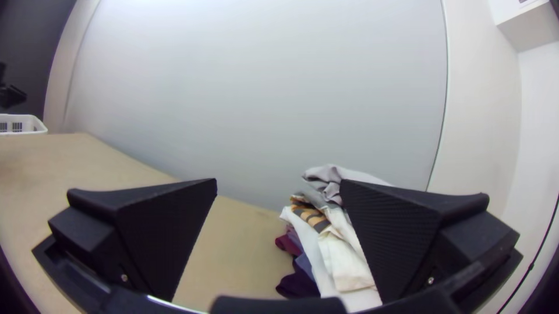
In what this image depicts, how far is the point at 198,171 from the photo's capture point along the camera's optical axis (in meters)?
0.621

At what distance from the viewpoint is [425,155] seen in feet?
1.979

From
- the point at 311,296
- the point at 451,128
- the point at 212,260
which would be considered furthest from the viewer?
the point at 451,128

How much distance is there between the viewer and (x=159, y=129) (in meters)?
0.621

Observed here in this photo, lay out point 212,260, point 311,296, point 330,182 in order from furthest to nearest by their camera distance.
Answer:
point 330,182, point 212,260, point 311,296

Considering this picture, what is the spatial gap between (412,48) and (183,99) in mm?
856

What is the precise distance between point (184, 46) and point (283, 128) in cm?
46.1

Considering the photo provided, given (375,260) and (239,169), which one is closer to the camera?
(375,260)

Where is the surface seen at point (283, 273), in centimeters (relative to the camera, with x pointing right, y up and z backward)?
(0.7, -24.8, -29.1)

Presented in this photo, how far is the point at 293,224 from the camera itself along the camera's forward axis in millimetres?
331

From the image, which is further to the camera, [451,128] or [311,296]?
[451,128]

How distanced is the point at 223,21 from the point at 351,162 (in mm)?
645

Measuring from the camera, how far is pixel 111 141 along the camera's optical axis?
0.627 meters

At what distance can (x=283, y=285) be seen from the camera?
0.812 feet

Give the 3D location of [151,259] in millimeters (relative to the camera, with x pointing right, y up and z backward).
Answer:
(-43, -43, -47)

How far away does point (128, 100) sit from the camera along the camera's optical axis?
24.46 inches

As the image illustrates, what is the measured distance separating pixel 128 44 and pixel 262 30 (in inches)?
23.41

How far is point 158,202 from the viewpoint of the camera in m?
0.056

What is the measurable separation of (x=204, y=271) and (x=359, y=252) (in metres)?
0.233

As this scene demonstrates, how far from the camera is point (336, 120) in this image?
60.6cm

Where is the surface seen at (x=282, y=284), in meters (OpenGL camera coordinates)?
(0.003, -0.241, -0.253)

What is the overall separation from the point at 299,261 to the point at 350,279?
0.125 metres
